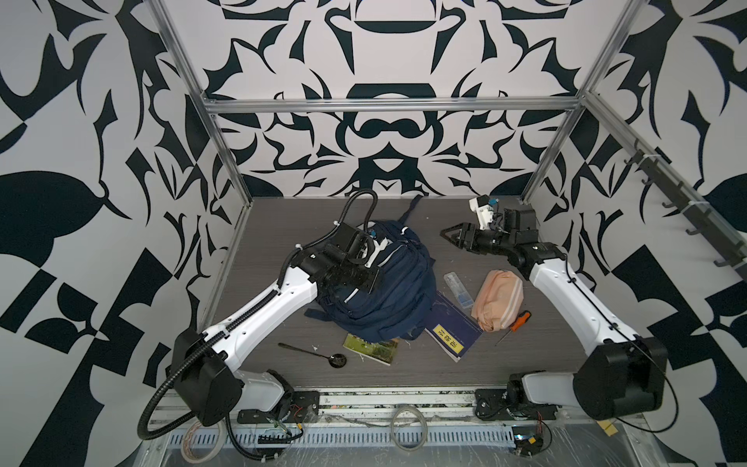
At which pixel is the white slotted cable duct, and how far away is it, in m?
(454, 436), 0.717 m
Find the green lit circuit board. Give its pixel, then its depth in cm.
(528, 440), 71.5 cm
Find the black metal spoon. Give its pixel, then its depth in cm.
(339, 360), 80.7 cm
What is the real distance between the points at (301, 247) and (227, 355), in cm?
23.1
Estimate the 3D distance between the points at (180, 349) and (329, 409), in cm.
48.0
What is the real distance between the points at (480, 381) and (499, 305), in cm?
22.9
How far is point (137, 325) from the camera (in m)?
0.69
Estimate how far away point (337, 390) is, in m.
0.79
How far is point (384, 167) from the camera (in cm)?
118.2
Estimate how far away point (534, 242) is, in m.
0.64
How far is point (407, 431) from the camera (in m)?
0.72
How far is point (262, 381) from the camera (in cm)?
58.2
